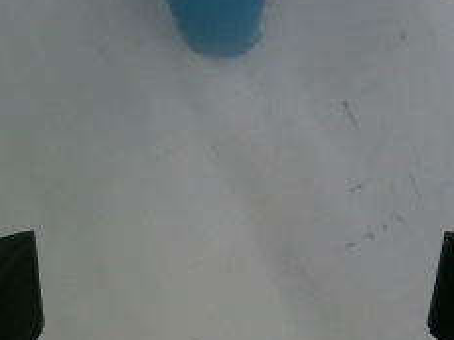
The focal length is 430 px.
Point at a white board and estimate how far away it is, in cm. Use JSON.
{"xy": [239, 190], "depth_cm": 23.9}
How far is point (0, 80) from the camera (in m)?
0.24
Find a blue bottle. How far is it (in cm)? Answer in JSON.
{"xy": [218, 12], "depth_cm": 16.5}
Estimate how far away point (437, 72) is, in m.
0.22
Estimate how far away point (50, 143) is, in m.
0.24
